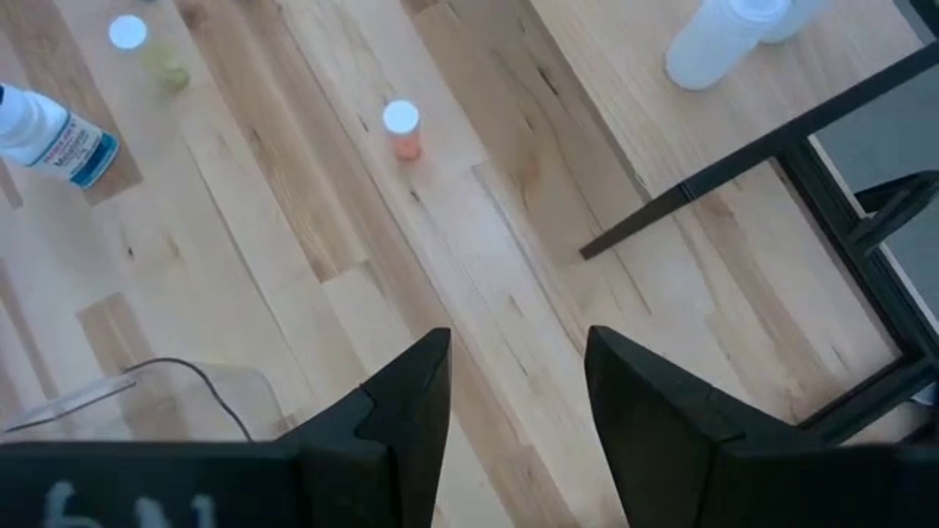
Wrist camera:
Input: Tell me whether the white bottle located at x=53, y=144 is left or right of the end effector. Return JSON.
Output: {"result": "left"}
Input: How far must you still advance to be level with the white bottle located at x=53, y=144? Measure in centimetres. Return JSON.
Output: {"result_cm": 24.9}
